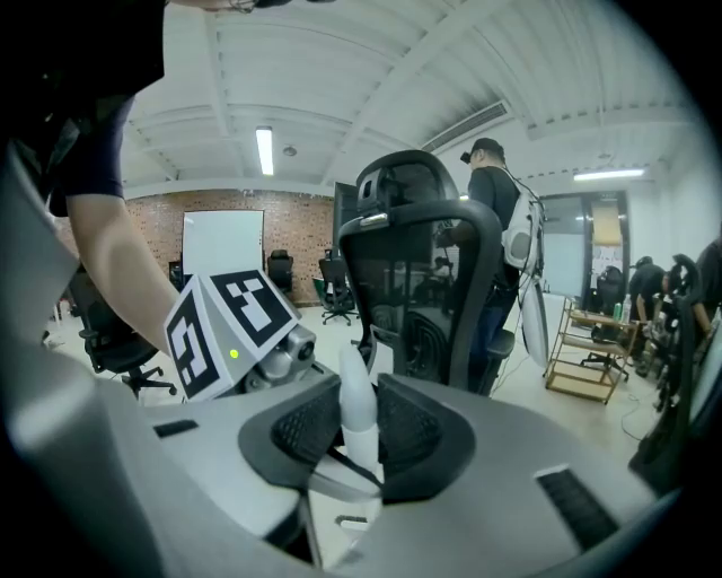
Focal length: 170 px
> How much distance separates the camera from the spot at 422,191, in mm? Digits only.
372
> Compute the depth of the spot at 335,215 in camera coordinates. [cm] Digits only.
147.2
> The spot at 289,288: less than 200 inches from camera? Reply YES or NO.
YES
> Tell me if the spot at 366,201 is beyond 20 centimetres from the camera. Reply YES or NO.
YES
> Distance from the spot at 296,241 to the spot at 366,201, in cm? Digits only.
337.3
